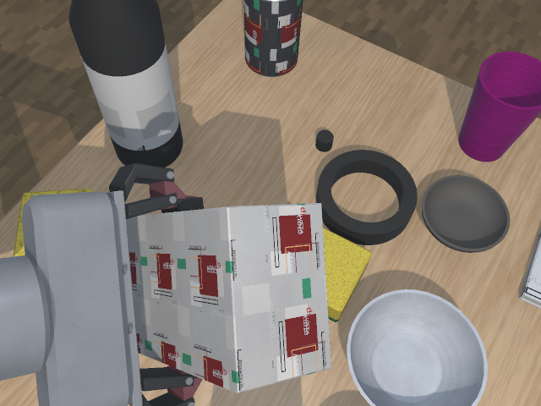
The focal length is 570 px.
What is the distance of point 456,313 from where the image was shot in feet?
1.669

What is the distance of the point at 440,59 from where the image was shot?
5.693ft

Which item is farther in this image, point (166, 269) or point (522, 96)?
point (522, 96)

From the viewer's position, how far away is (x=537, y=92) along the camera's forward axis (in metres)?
0.591

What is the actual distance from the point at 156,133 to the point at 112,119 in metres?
0.045

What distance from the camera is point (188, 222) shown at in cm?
31.8

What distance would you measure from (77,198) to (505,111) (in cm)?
42.3

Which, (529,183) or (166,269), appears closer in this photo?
(166,269)

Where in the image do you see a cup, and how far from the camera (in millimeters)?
(495, 116), 568 millimeters

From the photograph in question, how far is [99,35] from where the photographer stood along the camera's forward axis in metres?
0.458

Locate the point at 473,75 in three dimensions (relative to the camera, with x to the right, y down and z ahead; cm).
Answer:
(61.1, -38.2, 170.5)

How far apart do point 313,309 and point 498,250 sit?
1.139 ft

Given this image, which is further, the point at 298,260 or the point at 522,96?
the point at 522,96

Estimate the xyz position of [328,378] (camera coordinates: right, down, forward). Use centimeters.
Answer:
(5.3, 15.9, 51.5)

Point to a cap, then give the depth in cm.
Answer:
[324,140], 63.0 cm

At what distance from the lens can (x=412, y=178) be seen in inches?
24.73

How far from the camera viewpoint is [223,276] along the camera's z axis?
28.8cm

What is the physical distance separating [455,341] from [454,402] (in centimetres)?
5.4

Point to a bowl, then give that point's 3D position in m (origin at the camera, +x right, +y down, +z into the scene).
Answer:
(465, 214), at (0.207, 0.012, 0.601)

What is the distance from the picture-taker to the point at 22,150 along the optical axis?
5.011 feet
